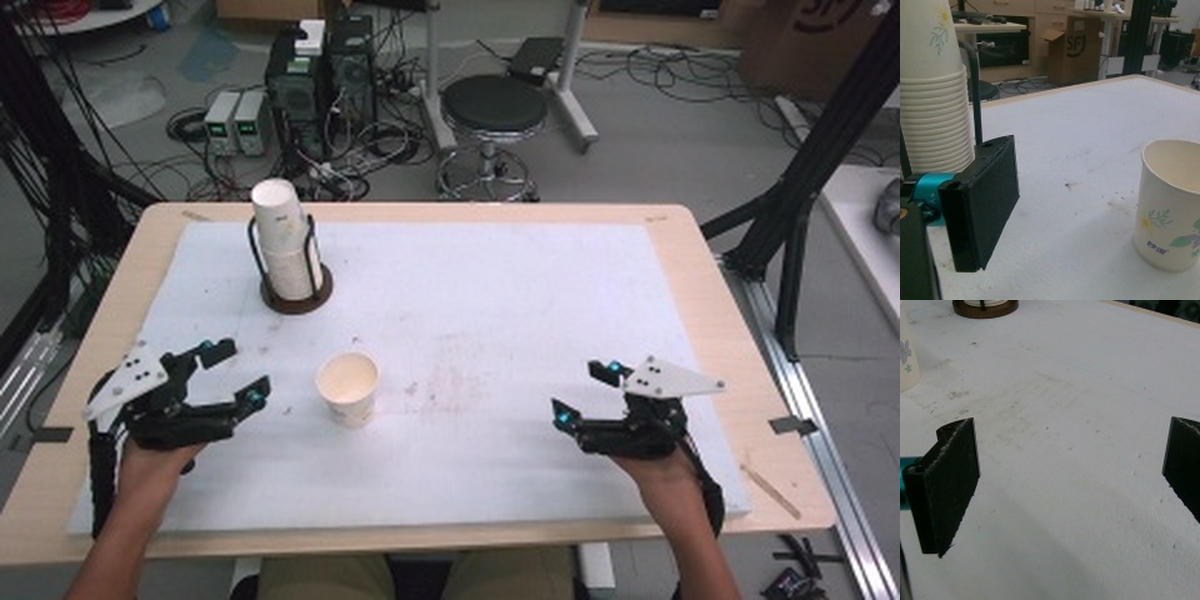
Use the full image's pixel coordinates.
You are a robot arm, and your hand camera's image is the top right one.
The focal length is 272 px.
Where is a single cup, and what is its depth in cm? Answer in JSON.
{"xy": [1173, 211], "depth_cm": 17.4}
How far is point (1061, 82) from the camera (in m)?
2.724
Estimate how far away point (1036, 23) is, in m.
2.752
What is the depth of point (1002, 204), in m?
0.087
